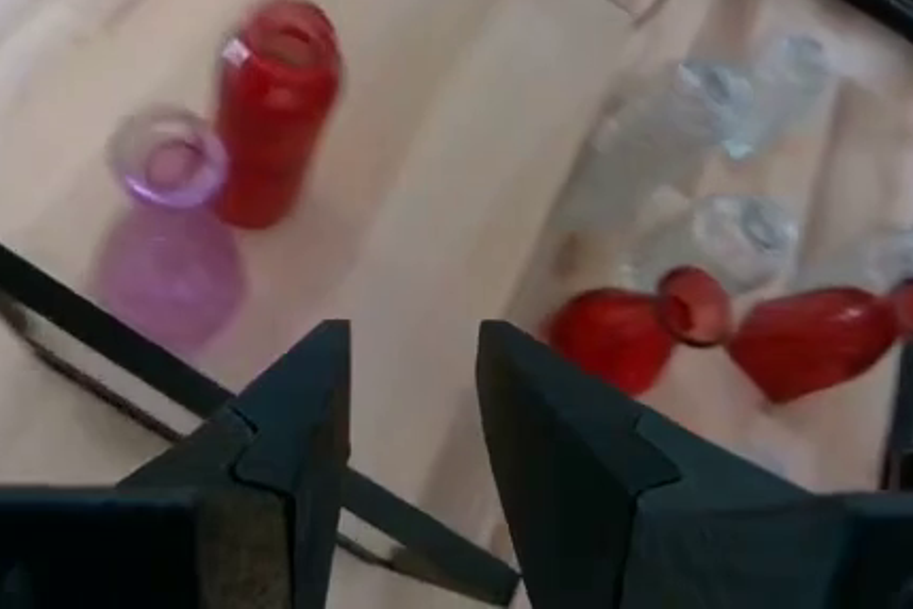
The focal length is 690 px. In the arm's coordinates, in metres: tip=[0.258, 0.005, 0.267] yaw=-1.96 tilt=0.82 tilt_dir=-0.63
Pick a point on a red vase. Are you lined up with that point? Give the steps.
Red vase: at (618, 331)
Spot straight below the gripper: (248, 495)
Gap right in the image ≈ 0.190 m
Gap up in the image ≈ 0.083 m
Image right, in the arm's axes = (cos(yaw), sin(yaw)) = (cos(-1.96), sin(-1.96)) = (-0.379, -0.925)
Image up, in the arm's axes = (-sin(yaw), cos(yaw)) = (0.925, -0.379)
Move = gap right · image right + gap up · image up = 0.190 · (-0.379, -0.925) + 0.083 · (0.925, -0.379) = (0.005, -0.207) m
Goal = tip + move = (0.258, 0.005) + (0.005, -0.207) = (0.263, -0.202) m
Length of the move = √(0.005² + (-0.207)²) = 0.207 m
Lined up (within 0.02 m)? 0.207 ≥ 0.02, so no
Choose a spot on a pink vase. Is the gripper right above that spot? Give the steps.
Pink vase: at (169, 269)
Spot straight below the gripper: (248, 495)
Gap right in the image ≈ -0.049 m
Gap up in the image ≈ 0.076 m
Image right, in the arm's axes = (cos(yaw), sin(yaw)) = (cos(-1.96), sin(-1.96)) = (-0.379, -0.925)
Image up, in the arm's axes = (-sin(yaw), cos(yaw)) = (0.925, -0.379)
Move = gap right · image right + gap up · image up = -0.049 · (-0.379, -0.925) + 0.076 · (0.925, -0.379) = (0.089, 0.017) m
Goal = tip + move = (0.258, 0.005) + (0.089, 0.017) = (0.347, 0.022) m
Length of the move = √(0.089² + 0.017²) = 0.091 m
Lined up (within 0.02 m)? 0.091 ≥ 0.02, so no
